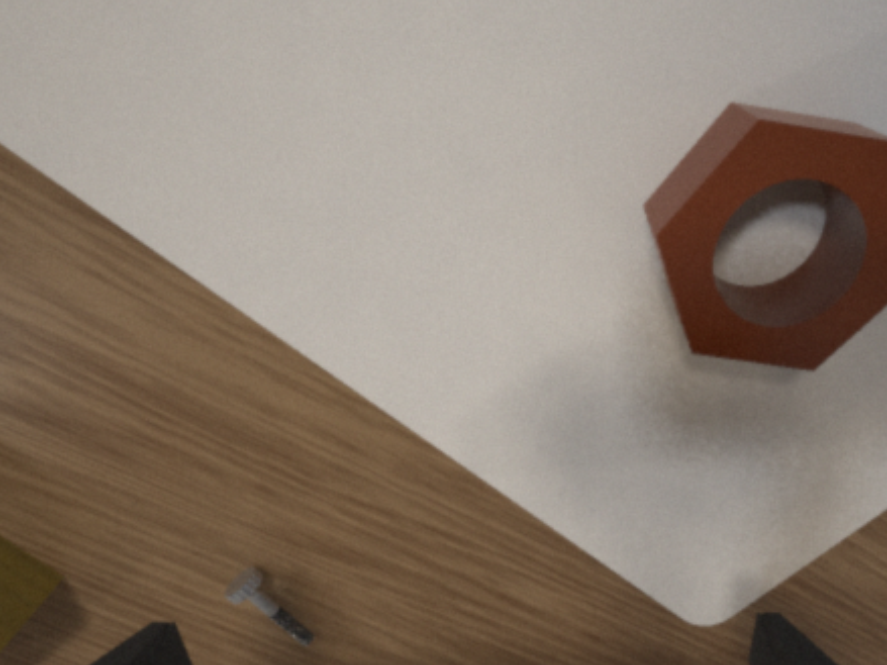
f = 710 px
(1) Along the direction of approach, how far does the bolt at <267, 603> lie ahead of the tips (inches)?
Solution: 1.4
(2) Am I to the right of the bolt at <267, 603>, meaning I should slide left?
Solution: Yes
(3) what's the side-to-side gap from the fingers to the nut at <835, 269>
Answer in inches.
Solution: right by 2.6
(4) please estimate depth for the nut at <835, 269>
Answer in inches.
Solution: 4.9
